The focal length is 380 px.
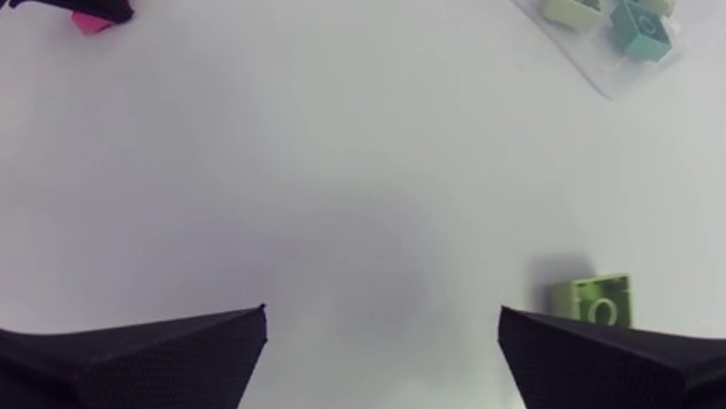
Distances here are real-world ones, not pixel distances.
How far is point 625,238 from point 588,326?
0.12 m

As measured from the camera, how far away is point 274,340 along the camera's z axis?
14.1 centimetres

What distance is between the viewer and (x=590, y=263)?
0.15 m

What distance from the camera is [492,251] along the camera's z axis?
151 mm

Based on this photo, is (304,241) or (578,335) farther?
(304,241)

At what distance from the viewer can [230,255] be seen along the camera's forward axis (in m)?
0.15

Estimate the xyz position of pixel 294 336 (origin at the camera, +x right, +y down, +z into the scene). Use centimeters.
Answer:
(-2.7, 5.2, 14.1)

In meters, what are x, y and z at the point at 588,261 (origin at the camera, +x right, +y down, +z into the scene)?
(0.104, 0.026, 0.151)

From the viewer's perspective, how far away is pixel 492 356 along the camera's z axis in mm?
140

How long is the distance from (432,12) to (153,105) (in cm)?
15.4

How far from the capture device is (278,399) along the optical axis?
0.440ft

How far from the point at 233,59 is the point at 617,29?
22.5 cm

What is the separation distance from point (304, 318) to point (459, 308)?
0.06 meters

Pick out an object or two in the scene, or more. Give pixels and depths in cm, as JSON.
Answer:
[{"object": "green brick", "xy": [597, 298], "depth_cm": 14.0}]

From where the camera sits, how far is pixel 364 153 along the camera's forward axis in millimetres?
161

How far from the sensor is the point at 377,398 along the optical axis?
13.5cm

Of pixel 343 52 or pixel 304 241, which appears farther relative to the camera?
pixel 343 52

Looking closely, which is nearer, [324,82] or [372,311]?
[372,311]
